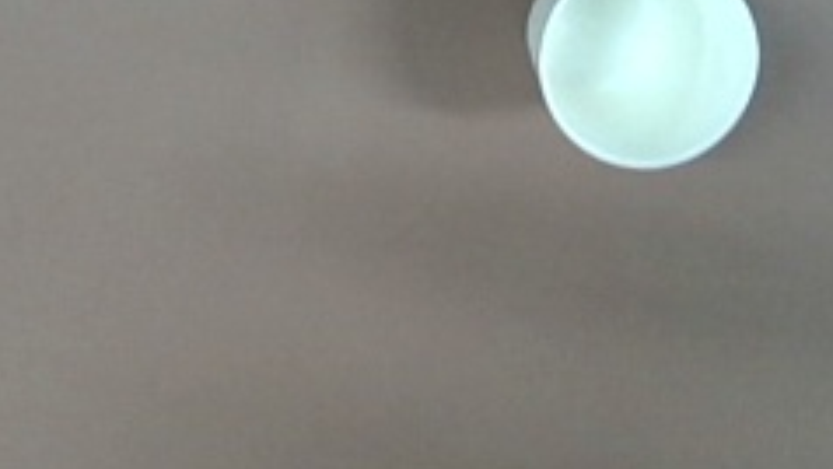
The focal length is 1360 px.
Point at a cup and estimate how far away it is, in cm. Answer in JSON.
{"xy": [638, 36], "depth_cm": 48.2}
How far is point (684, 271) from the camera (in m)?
0.573
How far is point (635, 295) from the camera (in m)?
0.575
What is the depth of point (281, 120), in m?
0.568
